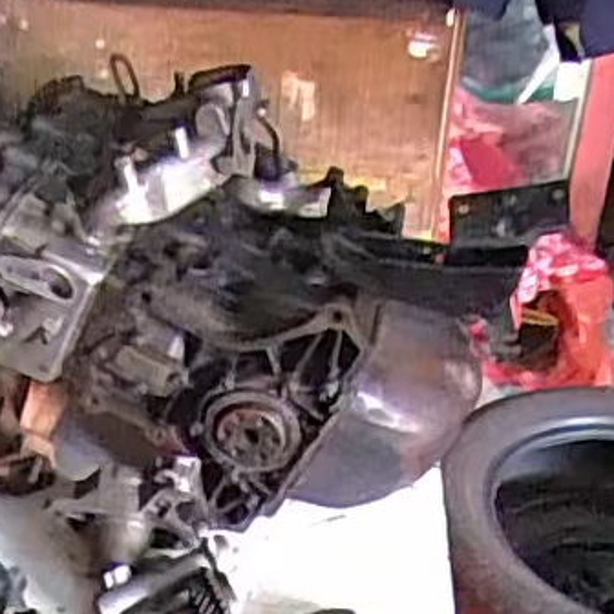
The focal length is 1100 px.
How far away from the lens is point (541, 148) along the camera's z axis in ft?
9.106

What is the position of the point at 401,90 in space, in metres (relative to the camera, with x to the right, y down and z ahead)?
(0.100, -0.232, 1.240)

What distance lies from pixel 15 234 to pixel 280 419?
0.267 metres

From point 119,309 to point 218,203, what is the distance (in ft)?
0.489

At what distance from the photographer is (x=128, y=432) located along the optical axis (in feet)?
3.296

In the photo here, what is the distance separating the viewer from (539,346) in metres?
2.214

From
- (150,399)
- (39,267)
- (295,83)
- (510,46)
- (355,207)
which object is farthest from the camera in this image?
(510,46)

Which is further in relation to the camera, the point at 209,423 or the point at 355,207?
the point at 355,207

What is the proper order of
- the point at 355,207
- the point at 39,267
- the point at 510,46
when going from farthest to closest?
the point at 510,46 > the point at 355,207 > the point at 39,267

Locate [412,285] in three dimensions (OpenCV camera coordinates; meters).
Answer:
(0.094, -0.017, 1.004)

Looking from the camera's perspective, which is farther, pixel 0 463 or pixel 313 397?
pixel 0 463

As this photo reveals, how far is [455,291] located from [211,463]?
27.1cm

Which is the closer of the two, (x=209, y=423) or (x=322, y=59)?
(x=209, y=423)

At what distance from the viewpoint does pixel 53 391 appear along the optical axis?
99.2cm

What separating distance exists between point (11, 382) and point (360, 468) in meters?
0.330

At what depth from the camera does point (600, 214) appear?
2.730 meters

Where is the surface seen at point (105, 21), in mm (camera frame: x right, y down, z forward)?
(-217, -303, 1206)

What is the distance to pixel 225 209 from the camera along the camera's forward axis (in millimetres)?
1006

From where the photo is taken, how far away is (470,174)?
2.440m

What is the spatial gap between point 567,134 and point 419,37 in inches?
58.72

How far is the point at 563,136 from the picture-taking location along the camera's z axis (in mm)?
2635

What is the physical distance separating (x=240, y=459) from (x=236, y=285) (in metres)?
0.157

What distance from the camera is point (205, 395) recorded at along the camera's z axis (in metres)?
0.933
